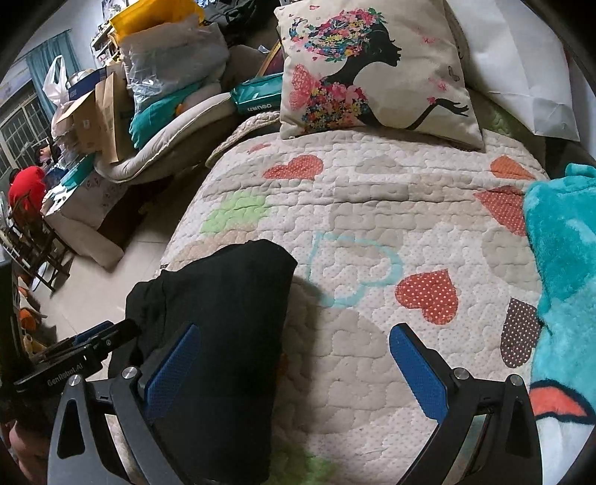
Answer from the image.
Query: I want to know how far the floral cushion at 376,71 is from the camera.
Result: About 25.8 cm.
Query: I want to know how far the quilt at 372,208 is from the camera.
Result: About 26.3 cm.
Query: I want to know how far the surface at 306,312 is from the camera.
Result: About 21.2 cm.
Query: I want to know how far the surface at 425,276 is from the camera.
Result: About 20.1 cm.
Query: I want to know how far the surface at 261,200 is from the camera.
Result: About 31.5 cm.
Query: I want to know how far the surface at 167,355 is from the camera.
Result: About 7.8 cm.
